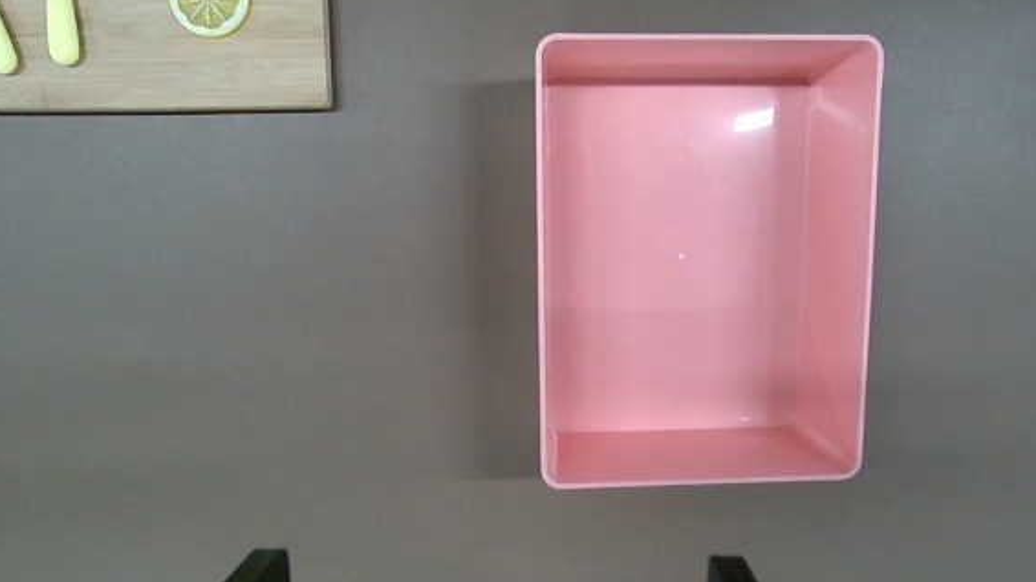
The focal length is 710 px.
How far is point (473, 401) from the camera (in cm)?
61.1
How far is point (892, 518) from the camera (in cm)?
64.3
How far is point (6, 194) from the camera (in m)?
0.57
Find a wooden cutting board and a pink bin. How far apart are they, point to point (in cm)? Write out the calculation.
Wooden cutting board: pixel (273, 52), depth ≈ 55.4 cm
Pink bin: pixel (841, 237), depth ≈ 54.3 cm
Difference in the image plane ≈ 46.5 cm
Depth difference = 55.4 - 54.3 = 1.1 cm
Distance = √(difference in the image plane² + depth difference²) = √(46.5² + 1.1²) = 46.5 cm
